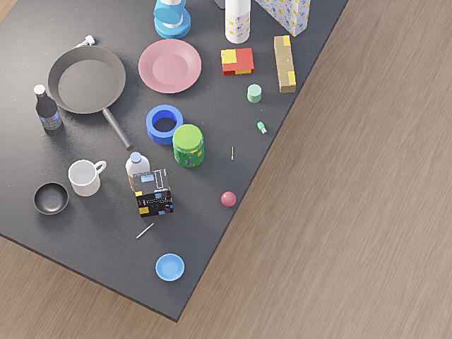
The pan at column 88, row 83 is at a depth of 280cm.
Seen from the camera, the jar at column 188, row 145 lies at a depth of 258cm.
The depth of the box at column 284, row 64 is 278cm.
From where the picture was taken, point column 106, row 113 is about 271cm away.
